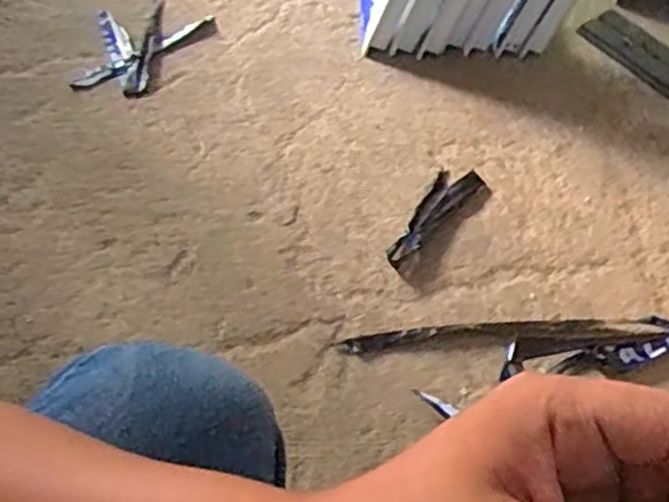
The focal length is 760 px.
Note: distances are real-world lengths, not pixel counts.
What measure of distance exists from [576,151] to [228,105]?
19.25 inches

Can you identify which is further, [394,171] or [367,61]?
[367,61]

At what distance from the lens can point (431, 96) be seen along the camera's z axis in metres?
1.101

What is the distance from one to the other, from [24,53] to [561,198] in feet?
2.595

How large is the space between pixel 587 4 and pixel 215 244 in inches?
27.09

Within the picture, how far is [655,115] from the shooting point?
41.95 inches

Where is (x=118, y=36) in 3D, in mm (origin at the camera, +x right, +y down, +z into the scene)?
(-324, -322, 1155)

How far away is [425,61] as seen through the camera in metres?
1.134

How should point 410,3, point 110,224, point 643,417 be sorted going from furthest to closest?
point 410,3 > point 110,224 > point 643,417

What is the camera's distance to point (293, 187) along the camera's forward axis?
1007mm

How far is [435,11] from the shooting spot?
1.099m

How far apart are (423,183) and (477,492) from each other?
31.76 inches

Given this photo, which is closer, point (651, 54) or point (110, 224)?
point (110, 224)

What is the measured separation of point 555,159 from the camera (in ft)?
3.388

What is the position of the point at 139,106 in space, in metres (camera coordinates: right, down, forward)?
(-0.274, -0.203, 1.082)

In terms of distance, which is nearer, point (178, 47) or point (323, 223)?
point (323, 223)

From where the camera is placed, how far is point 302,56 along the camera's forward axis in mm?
1139

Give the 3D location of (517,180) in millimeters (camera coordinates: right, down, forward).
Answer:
(243, -93, 1011)

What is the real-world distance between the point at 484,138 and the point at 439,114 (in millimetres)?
75

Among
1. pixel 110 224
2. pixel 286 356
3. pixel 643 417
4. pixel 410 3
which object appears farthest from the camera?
pixel 410 3

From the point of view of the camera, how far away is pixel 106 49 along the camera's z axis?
44.62 inches

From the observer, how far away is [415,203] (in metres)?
0.984

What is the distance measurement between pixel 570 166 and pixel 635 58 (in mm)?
243
